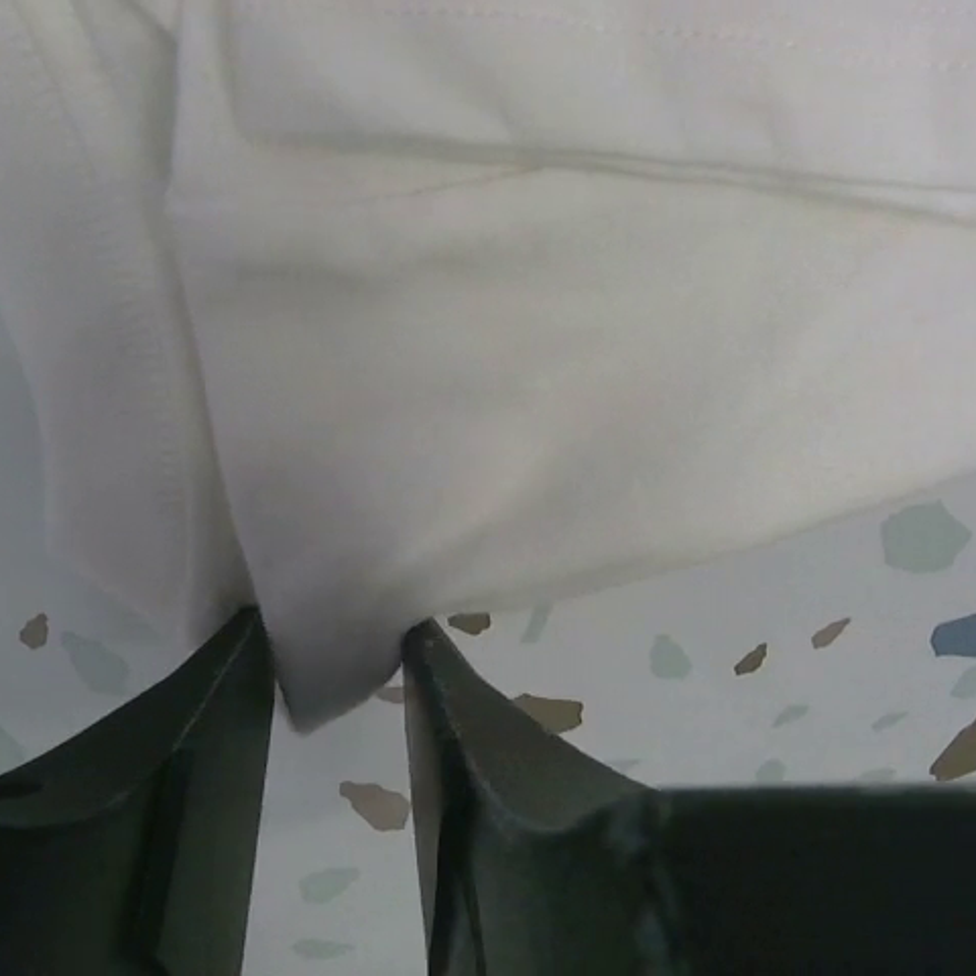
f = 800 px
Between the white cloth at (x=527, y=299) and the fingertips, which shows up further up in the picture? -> the white cloth at (x=527, y=299)
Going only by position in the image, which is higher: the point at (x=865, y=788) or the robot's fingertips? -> the robot's fingertips
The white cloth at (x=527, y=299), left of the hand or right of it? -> right
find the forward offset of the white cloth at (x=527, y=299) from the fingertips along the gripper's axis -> 1.1 in
